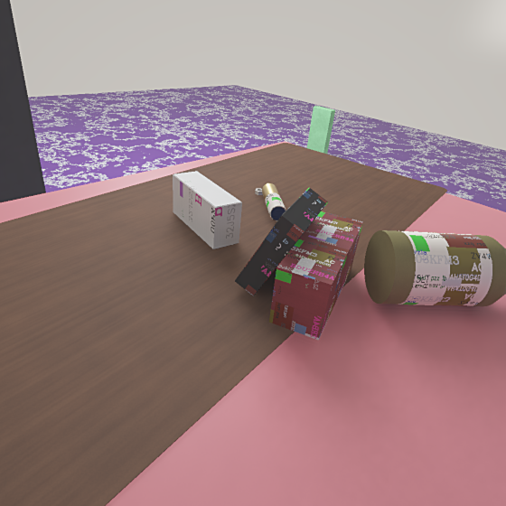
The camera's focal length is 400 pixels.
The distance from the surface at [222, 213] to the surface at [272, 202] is 9.4 centimeters.
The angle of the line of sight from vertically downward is 59°.
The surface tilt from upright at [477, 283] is 13°.
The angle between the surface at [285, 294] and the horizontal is 90°.
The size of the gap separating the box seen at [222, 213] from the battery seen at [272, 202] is 5.7 centimeters.
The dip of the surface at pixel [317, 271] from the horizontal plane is 0°.
